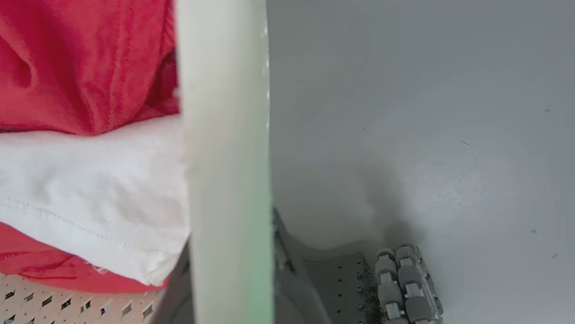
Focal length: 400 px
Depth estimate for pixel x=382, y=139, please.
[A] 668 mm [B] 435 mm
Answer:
[B] 435 mm
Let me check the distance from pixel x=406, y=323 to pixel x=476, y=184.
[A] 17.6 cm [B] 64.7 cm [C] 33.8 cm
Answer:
[A] 17.6 cm
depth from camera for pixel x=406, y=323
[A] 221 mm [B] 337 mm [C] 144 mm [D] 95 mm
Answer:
[B] 337 mm
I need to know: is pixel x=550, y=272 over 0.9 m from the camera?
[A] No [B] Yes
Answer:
[A] No
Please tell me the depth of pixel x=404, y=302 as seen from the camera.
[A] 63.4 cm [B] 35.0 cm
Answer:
[B] 35.0 cm
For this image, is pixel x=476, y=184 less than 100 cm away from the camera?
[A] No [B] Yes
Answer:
[B] Yes
